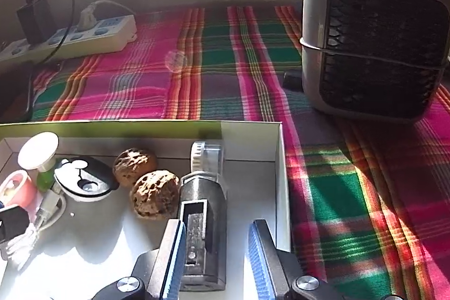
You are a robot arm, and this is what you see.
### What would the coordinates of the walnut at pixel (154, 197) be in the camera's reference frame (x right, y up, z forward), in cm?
[-3.3, -2.3, 15.8]

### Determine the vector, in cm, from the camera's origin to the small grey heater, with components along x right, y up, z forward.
[10.9, 9.3, 15.6]

